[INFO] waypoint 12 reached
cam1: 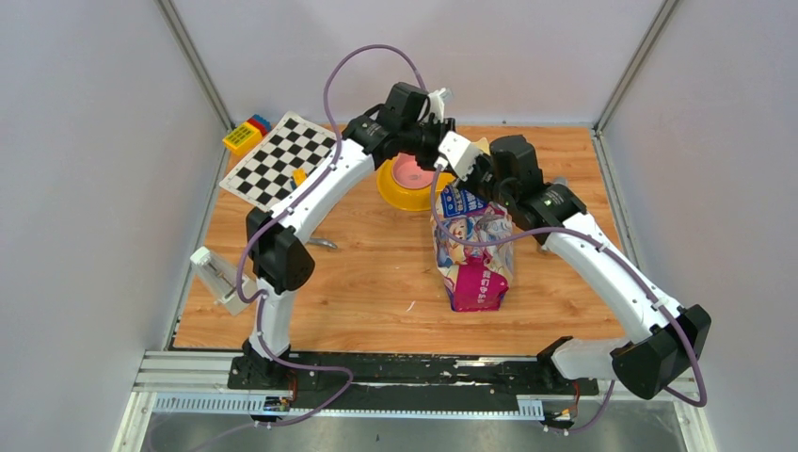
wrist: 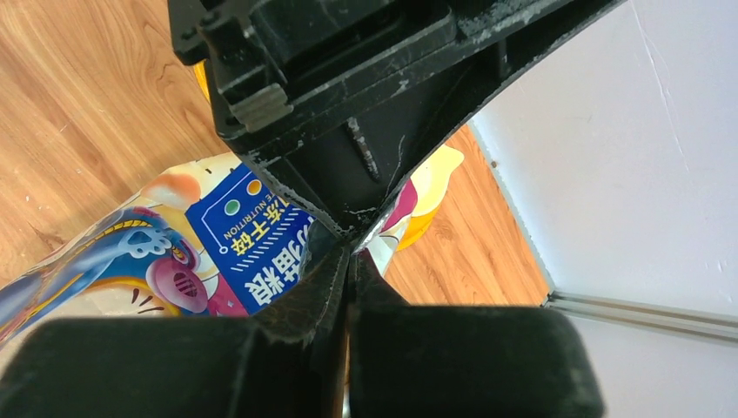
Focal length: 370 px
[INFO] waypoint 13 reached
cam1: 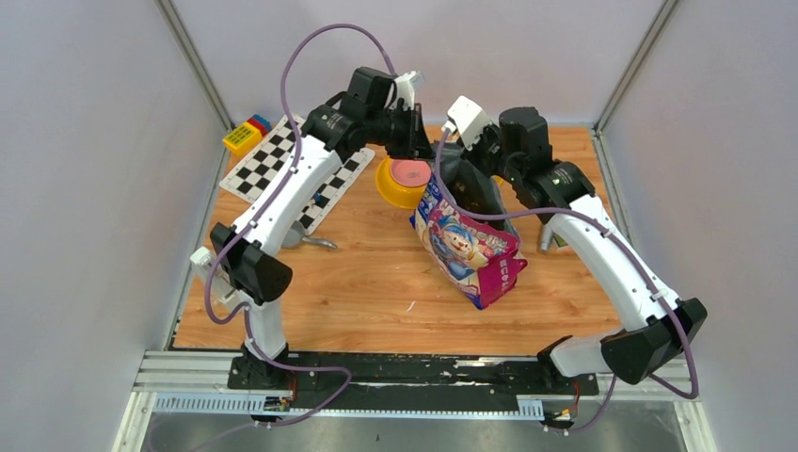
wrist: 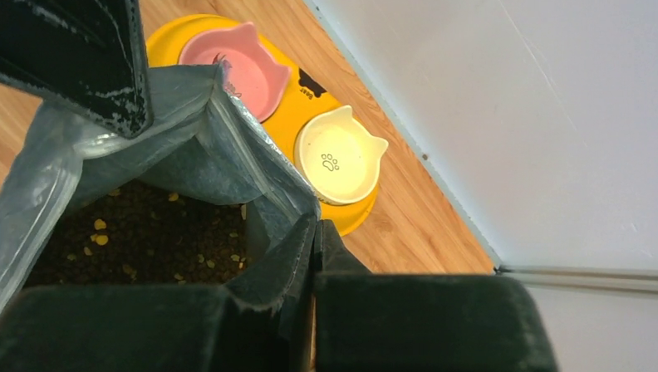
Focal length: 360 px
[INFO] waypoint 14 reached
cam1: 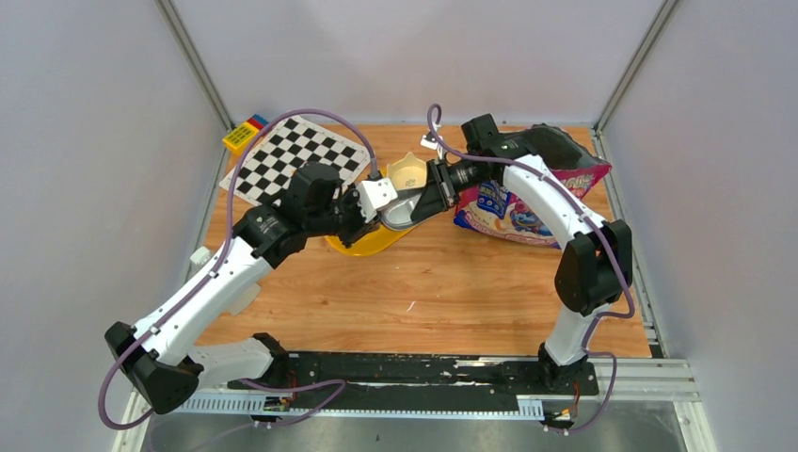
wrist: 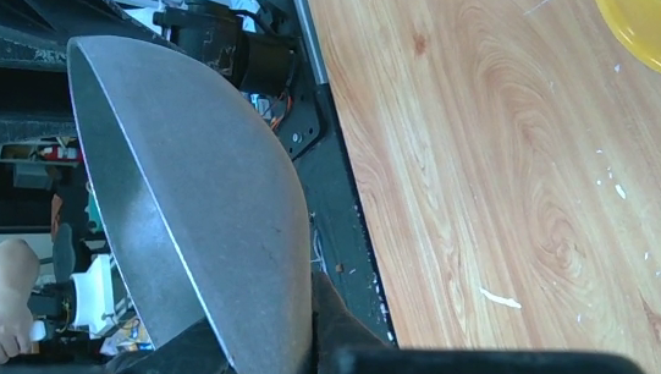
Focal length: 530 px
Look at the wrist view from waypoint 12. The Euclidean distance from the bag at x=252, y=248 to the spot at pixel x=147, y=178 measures 182 millimetres.
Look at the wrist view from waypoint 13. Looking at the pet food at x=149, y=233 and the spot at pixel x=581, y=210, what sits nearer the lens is the pet food at x=149, y=233.
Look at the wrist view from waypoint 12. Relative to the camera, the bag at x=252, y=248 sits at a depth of 231 millimetres.
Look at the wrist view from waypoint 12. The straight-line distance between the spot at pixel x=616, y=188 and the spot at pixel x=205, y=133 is 530 millimetres.
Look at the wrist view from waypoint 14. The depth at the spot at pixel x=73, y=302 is 1121 millimetres.
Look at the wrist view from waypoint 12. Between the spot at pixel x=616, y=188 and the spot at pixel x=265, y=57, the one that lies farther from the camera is the spot at pixel x=616, y=188.
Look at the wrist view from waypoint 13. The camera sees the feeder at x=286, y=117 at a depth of 467 millimetres.
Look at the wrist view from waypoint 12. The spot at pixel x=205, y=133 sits 374 millimetres from the camera.
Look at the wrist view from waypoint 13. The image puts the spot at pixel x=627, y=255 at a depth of 537 millimetres.
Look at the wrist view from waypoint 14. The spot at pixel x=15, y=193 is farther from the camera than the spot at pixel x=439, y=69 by 3407 millimetres.
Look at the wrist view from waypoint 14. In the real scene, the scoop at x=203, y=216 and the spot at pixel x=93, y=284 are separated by 1138 millimetres, point to point.
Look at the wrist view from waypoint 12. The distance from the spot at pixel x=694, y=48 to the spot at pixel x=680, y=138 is 102 millimetres.
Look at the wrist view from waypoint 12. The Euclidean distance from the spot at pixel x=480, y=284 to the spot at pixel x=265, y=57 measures 572 millimetres.
